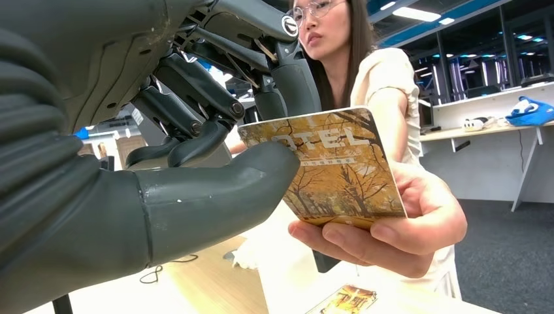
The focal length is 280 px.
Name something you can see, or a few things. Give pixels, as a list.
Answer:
- room key card (333, 167)

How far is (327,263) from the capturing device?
34.0 centimetres

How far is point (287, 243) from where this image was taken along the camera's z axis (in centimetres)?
42.3

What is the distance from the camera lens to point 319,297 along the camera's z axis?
1.493 feet
